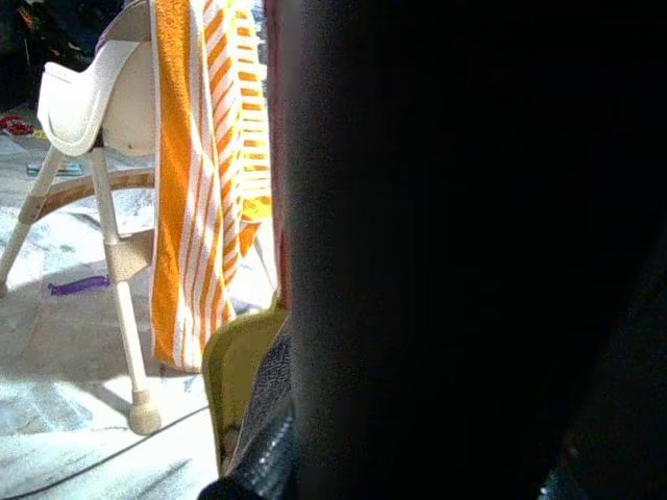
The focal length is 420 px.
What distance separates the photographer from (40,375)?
0.946 meters

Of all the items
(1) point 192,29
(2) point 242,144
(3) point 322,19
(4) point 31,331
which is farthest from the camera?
(4) point 31,331

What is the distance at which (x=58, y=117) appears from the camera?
0.833m

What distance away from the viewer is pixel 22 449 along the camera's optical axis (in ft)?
2.633

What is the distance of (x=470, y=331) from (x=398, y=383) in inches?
0.55

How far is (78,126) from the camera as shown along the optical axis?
2.645ft

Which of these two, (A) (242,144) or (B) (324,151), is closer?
(B) (324,151)

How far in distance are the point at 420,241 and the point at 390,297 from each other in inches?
0.40

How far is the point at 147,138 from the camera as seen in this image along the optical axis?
85.0cm

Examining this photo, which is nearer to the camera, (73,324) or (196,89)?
(196,89)

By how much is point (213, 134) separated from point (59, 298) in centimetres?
71.9

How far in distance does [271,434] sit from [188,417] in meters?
0.967

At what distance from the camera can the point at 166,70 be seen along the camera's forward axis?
0.742m

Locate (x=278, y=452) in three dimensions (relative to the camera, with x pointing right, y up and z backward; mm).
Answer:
(-9, -35, -70)

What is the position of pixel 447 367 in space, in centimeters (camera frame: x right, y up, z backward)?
(1.7, -1.9, -6.3)

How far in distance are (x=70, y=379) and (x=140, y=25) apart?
0.761 meters

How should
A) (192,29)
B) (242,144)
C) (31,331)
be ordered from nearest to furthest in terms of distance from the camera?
1. (192,29)
2. (242,144)
3. (31,331)

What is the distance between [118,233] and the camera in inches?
33.95

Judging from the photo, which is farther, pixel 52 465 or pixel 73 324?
pixel 73 324

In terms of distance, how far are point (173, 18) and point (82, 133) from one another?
0.282m

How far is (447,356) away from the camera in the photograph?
63 millimetres

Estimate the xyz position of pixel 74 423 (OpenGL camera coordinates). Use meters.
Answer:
(-0.530, -0.370, -0.864)

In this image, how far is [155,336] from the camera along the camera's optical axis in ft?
3.215
